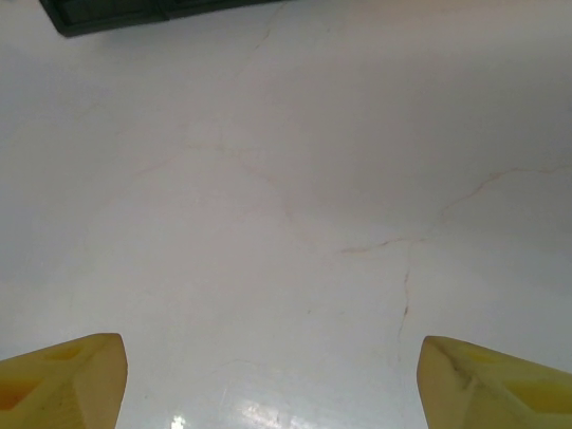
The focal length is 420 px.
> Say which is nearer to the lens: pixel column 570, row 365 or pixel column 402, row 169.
Pixel column 570, row 365.
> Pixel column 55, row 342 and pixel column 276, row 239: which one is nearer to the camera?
Pixel column 276, row 239.
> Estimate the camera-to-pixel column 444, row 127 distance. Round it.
8 inches.
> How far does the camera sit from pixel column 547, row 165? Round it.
7 inches.
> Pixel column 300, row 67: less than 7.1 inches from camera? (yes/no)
No.
